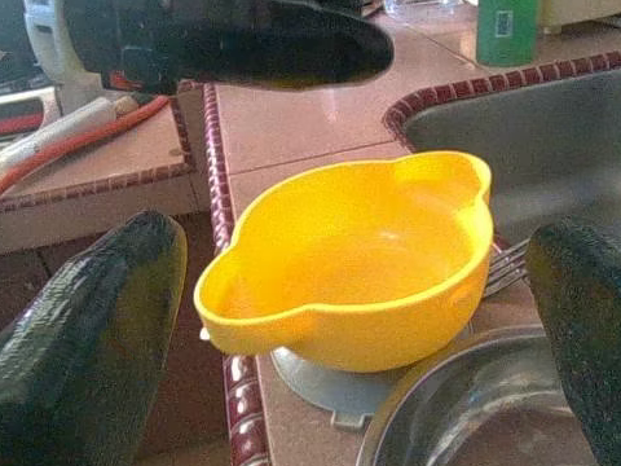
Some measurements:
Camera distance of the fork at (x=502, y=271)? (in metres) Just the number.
0.272
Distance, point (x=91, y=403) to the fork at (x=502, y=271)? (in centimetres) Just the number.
24.3
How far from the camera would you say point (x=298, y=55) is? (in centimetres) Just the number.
17.3
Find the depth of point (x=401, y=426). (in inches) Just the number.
7.3
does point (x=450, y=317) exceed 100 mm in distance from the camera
Yes.
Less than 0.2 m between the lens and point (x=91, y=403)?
Yes.
